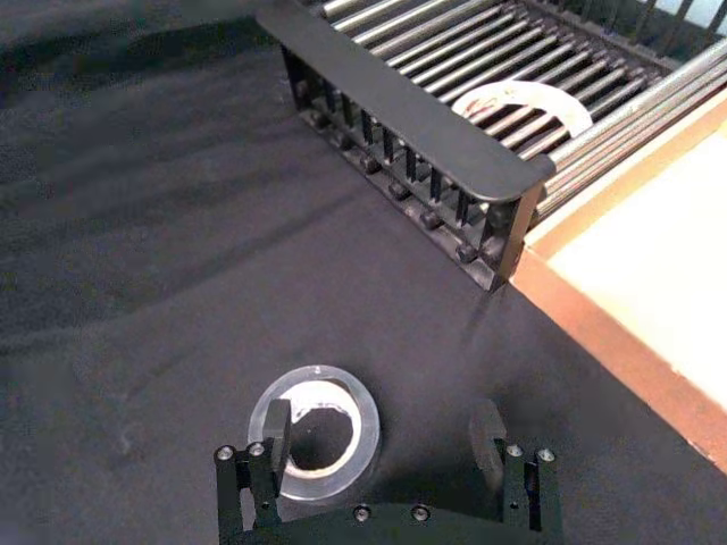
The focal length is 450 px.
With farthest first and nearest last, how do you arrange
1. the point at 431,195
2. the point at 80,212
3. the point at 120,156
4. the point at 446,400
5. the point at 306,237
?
the point at 120,156, the point at 80,212, the point at 306,237, the point at 431,195, the point at 446,400

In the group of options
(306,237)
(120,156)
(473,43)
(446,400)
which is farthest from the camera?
(473,43)

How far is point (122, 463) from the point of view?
0.225 m

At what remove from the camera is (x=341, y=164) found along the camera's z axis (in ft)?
1.070

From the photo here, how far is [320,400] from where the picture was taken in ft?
0.751

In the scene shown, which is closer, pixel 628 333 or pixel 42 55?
pixel 628 333

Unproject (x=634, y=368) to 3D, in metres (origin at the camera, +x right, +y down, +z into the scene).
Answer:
(0.126, 0.042, 0.208)

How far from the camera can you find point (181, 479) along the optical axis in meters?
0.218

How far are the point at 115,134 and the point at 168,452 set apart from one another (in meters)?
0.278

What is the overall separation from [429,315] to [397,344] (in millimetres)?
26

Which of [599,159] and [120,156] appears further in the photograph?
[120,156]

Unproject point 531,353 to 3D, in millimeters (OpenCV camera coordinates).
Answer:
(86, 39, 234)

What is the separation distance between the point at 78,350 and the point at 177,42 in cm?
33.2

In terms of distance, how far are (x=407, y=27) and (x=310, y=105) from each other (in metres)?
0.100

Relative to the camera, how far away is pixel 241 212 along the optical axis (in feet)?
1.016

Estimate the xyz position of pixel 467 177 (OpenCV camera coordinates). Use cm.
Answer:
(4.3, -4.3, 18.8)

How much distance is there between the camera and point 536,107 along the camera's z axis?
0.317m

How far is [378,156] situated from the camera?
29.9cm

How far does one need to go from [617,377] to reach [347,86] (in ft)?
0.666

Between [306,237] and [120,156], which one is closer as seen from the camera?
[306,237]

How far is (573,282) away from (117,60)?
461mm

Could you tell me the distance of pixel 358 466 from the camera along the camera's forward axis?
20.2 centimetres

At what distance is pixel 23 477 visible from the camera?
0.226m
